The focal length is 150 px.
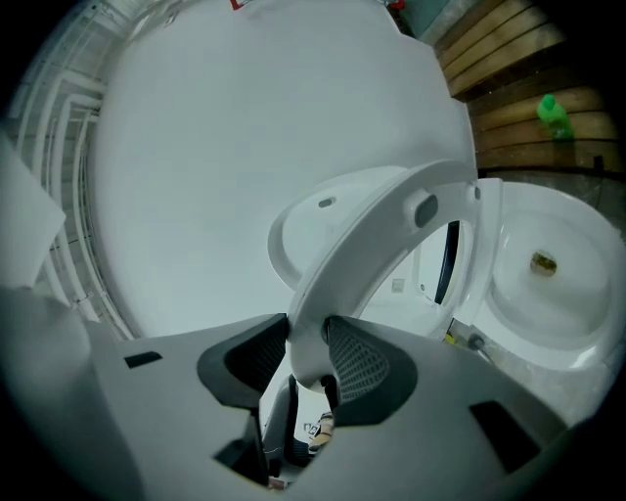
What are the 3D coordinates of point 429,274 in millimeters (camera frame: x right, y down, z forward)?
(350, 81, 359)

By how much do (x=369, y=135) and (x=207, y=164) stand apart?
566 millimetres

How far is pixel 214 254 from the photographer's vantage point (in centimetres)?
52.7

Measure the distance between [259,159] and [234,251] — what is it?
336 mm

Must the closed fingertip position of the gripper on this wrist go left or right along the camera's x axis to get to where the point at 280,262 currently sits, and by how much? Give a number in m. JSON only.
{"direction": "left", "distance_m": 0.091}

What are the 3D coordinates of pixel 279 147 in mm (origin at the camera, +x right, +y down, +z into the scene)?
(-98, -316, 413)

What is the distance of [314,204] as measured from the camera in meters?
0.41

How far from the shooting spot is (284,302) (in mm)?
552

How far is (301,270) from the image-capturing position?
47.8 cm

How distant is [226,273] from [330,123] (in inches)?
26.01

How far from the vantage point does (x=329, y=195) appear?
0.39m

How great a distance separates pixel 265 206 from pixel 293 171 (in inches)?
5.72

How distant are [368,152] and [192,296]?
0.98 m

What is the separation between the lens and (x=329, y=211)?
0.41 m

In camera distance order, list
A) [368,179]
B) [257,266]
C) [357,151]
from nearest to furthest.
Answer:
[368,179] → [357,151] → [257,266]

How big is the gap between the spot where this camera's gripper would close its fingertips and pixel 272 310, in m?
0.53

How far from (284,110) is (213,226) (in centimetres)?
47.7

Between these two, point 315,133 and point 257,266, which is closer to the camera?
point 315,133

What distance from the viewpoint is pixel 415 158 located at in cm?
40.4

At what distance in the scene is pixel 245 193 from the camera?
0.45 meters

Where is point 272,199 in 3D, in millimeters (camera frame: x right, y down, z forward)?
(-121, -154, 456)

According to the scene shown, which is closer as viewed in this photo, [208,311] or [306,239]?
[306,239]

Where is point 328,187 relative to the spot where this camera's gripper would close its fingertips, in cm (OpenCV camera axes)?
(5.5, -21.0, 26.7)

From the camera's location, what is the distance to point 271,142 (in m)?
0.41

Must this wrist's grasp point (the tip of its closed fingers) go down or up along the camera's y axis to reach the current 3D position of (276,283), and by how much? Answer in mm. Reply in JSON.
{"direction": "down", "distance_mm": 84}

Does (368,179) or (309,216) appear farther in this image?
(309,216)

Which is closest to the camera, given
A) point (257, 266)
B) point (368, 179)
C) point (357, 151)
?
point (368, 179)
